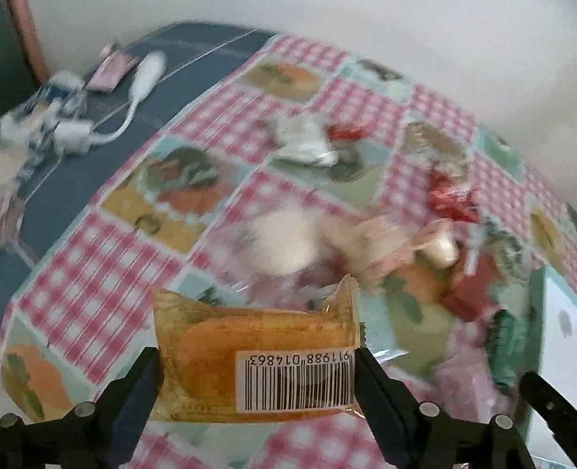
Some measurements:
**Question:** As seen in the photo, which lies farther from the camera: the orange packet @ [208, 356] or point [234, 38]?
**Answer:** point [234, 38]

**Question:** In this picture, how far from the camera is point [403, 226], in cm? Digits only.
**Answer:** 28.7

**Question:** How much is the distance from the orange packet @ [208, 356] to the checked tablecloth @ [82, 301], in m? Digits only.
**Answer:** 0.180

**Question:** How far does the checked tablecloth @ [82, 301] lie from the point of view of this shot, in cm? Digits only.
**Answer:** 19.6

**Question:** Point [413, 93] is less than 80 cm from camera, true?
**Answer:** yes

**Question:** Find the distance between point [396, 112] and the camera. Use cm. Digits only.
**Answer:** 39.3

